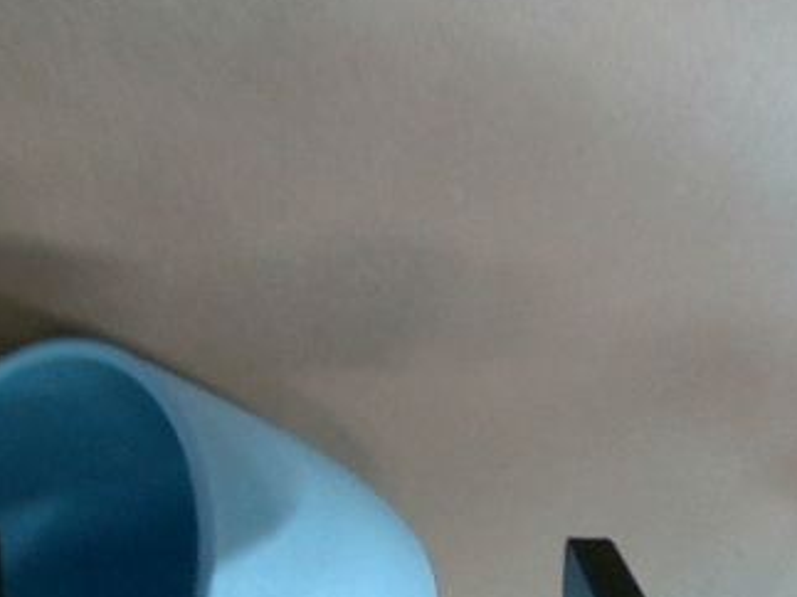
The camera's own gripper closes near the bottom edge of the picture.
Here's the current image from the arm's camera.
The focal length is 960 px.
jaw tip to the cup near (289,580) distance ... 3 millimetres
